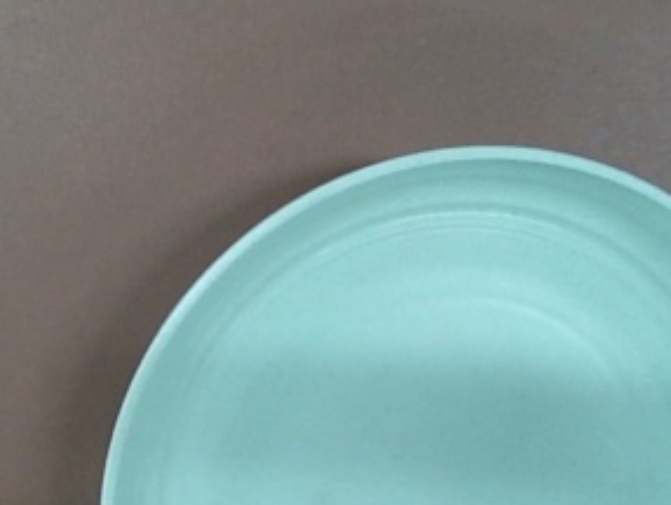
the surface at x=50, y=482 depth estimate (m) = 0.244
the surface at x=36, y=414 distance from viewpoint (m) = 0.243
viewer distance to the surface at x=339, y=97 (m) = 0.252
camera range to the surface at x=151, y=426 (m) = 0.229
camera-to-surface at x=1, y=41 distance (m) = 0.237
